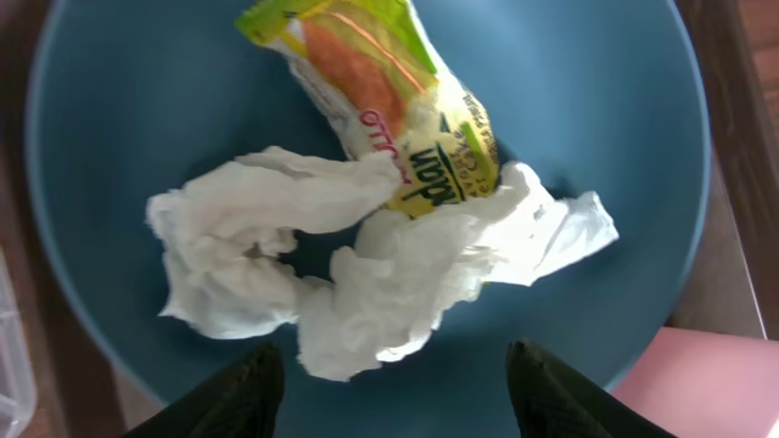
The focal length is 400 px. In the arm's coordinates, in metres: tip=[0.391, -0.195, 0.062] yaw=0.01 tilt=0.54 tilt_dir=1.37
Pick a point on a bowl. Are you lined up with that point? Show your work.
Bowl: pixel (161, 97)
Where the gripper would land: (379, 339)
Offset right in the image: about -0.074 m
Offset up in the image: about 0.078 m
Image right, in the arm's axes = (cos(yaw), sin(yaw)) = (cos(0.01), sin(0.01)) = (1.000, 0.010)
Image up, in the arm's axes = (-sin(yaw), cos(yaw)) = (-0.010, 1.000)
Move = offset right * image right + offset up * image up = -0.074 * (1.000, 0.010) + 0.078 * (-0.010, 1.000) = (-0.075, 0.077) m
New position = tip + move = (0.391, -0.195) + (-0.075, 0.077) = (0.316, -0.118) m
Distance to move = sqrt((-0.075)^2 + 0.077^2) = 0.107 m
Lined up (within 0.02 m)? 0.107 >= 0.02, so no
